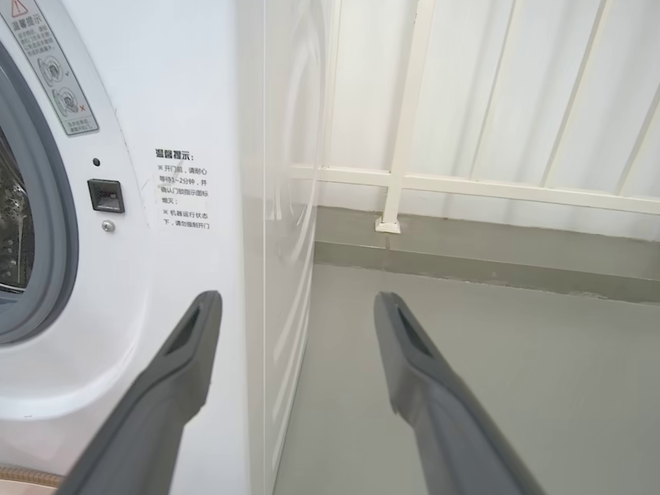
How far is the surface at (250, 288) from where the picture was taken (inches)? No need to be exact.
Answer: Approx. 11 in.
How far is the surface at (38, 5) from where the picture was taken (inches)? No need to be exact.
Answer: Approx. 8 in.
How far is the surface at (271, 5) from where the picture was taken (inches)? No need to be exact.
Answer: Approx. 9 in.
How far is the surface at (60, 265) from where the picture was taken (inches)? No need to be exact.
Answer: Approx. 11 in.
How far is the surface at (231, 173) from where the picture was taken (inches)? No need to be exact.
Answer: Approx. 9 in.
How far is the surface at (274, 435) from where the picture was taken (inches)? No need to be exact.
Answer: Approx. 18 in.
